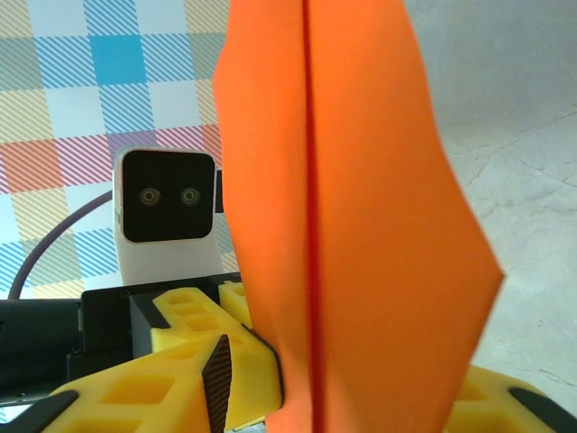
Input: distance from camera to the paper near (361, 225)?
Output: Roughly 0.068 m from the viewpoint.
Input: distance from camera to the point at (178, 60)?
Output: Roughly 0.668 m from the viewpoint.
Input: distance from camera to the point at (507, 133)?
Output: Roughly 0.228 m from the viewpoint.
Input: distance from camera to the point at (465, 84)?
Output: Roughly 0.254 m from the viewpoint.
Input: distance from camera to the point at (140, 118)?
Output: Roughly 0.659 m from the viewpoint.
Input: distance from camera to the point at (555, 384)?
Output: Roughly 0.222 m from the viewpoint.
